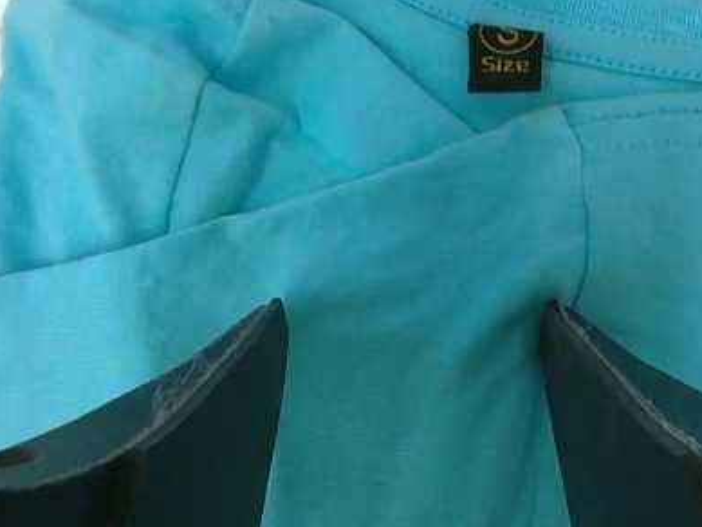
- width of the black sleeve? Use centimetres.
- no black sleeve in view
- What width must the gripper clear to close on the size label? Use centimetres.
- 1.6 cm
